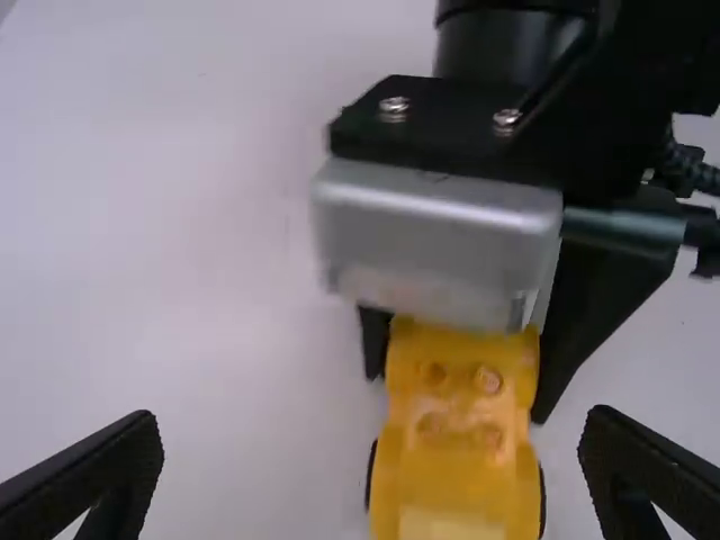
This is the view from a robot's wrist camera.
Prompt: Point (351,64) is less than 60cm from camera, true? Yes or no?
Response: yes

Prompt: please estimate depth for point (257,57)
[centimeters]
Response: roughly 28.3cm

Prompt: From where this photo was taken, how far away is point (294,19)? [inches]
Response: roughly 11.5in

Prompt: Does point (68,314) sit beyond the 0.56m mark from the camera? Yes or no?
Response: no

